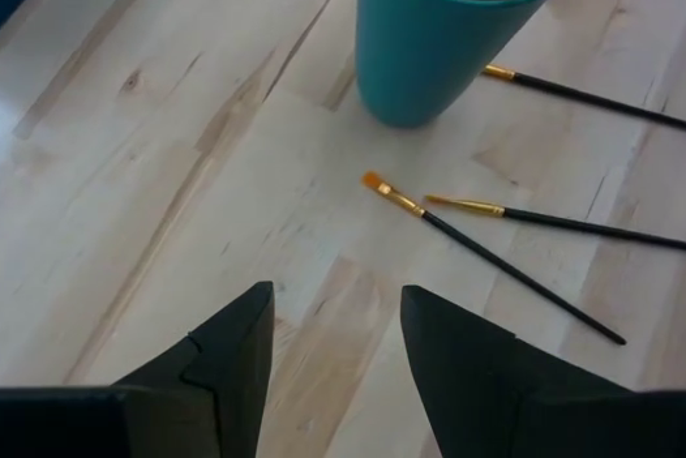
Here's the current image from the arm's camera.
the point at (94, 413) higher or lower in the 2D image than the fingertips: lower
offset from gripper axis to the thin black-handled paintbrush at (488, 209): 102 mm right, 20 mm down
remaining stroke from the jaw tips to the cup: 86 mm
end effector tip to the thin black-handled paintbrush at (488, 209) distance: 178 mm
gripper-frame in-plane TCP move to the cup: 43 mm right, 70 mm up
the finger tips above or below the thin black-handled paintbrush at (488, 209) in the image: below
